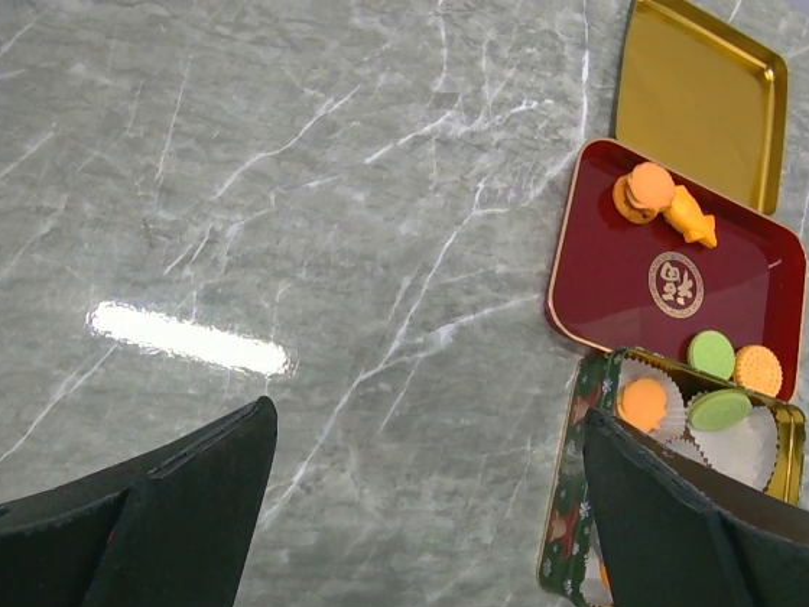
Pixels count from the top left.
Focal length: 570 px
If the camera pans left, does the red tray at <626, 282> leave the frame earlier or later than whatever is at the centre right now? Format: JSON
=> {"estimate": "earlier"}
Suppose the gripper grabbed at its current spot and missed the green cookie at <720, 412>; from the camera's view, was the green cookie at <720, 412> to the left or right of the miss? Format: JSON
=> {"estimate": "right"}
